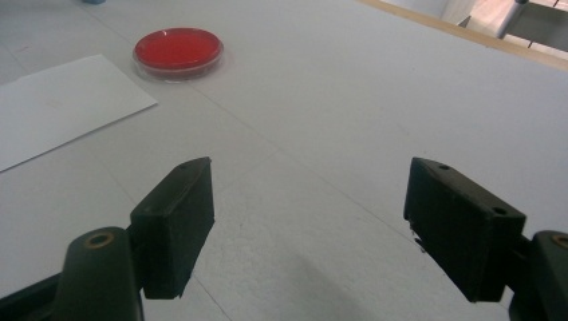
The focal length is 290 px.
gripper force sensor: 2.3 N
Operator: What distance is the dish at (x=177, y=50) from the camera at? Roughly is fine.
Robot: 0.26 m
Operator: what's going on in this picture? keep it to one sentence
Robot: a black two-fingered gripper is held open over a pale tabletop with a round, clear-sided dish with a red top and a white sheet on it.
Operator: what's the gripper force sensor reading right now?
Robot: 2.3 N
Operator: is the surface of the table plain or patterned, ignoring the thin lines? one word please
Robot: plain
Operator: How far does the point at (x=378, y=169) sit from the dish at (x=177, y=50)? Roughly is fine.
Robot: 0.20 m
